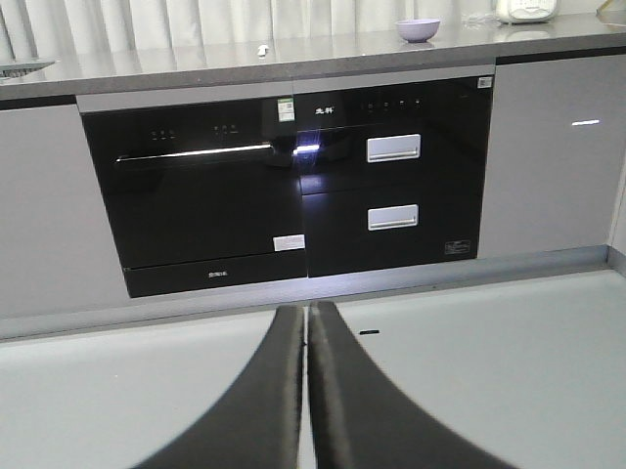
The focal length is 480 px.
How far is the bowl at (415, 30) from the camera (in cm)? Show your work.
Actual size ~ 12.1 cm
Edges: (398, 31), (437, 29)
Size in pixels = sqrt((437 - 398)**2 + (31 - 29)**2) = 39 px
Distance = focal length * actual size / size in pixels = 480 * 12.1 / 39 = 148.9 cm
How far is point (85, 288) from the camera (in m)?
1.529
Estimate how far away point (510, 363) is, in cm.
133.9
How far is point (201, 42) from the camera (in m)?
1.853
